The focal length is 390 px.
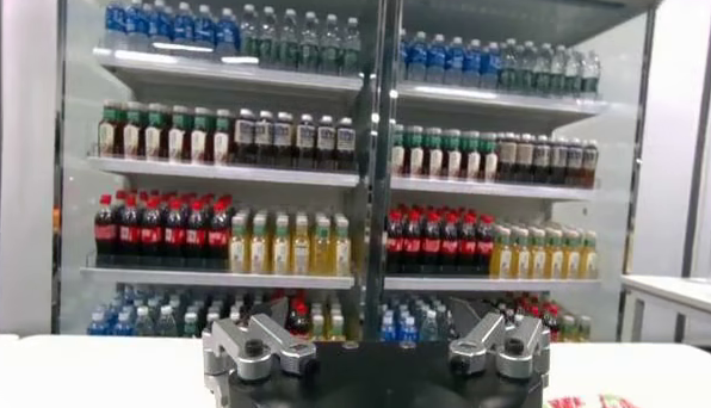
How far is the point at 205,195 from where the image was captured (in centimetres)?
156.0

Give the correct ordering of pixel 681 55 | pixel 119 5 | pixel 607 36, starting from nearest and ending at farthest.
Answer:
pixel 119 5 → pixel 607 36 → pixel 681 55

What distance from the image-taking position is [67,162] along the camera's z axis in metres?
1.210

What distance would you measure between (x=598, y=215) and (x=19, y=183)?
2.467 metres

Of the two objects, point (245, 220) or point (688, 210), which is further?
point (688, 210)

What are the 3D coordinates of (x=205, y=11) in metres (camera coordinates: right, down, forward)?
(-0.503, -0.645, 1.312)

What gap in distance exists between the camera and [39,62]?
1701 mm

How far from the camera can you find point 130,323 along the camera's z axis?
4.102ft

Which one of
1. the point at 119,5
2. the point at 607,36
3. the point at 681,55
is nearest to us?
the point at 119,5

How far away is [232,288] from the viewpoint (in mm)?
1525

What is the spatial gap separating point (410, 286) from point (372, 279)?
16.1cm

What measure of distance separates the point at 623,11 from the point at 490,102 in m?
0.581

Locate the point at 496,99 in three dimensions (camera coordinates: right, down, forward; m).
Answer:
(0.535, -0.395, 1.507)

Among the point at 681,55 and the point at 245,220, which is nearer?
the point at 245,220

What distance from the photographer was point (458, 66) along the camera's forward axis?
1.492 m

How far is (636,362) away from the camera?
0.654 meters

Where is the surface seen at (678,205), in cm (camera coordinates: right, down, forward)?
(188.3, 1.1, 231.7)

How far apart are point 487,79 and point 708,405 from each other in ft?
4.080

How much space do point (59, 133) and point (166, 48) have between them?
0.431 m

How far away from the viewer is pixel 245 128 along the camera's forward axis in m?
1.337

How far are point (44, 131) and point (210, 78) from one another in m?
0.941

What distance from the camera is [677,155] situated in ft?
7.576

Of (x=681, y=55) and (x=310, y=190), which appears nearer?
(x=310, y=190)
